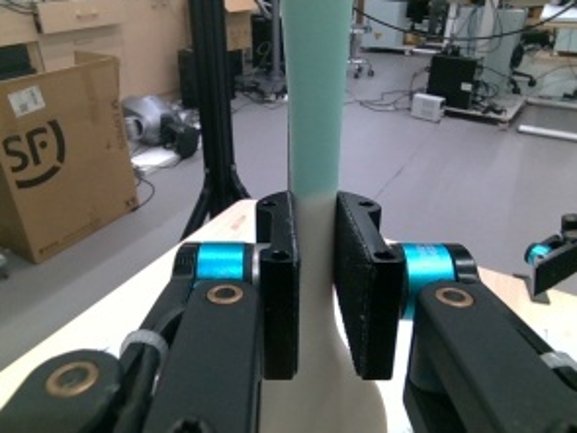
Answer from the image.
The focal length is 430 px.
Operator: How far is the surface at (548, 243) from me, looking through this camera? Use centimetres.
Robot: 28
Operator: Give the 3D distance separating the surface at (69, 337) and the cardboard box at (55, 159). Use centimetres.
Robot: 127
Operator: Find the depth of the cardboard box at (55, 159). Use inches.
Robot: 60
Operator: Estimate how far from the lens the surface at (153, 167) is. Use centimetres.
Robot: 230
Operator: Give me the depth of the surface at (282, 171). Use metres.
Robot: 2.42
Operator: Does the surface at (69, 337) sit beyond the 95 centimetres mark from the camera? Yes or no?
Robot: no
